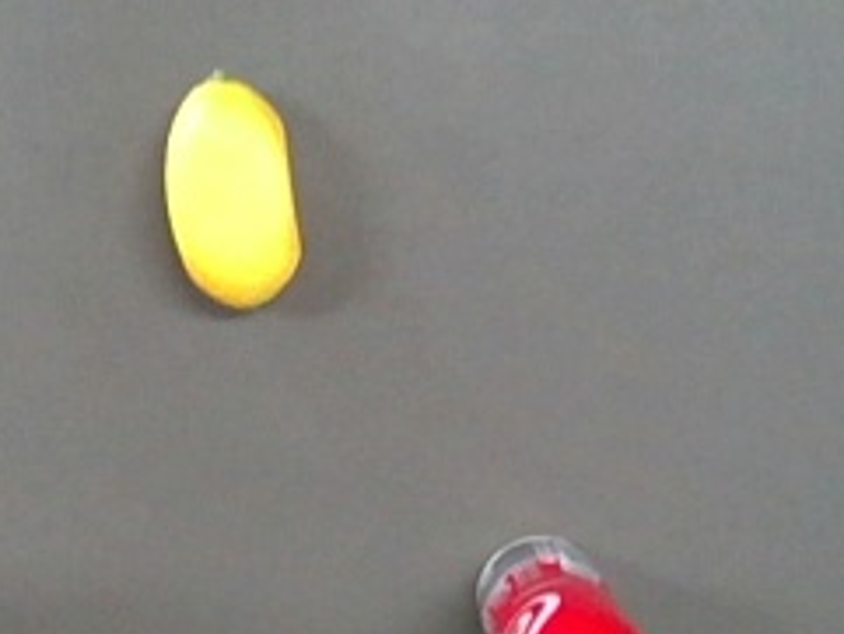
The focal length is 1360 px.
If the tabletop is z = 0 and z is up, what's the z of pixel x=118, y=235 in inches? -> It's 0.0 in up.
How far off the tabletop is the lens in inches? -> The camera is at 21.6 in.
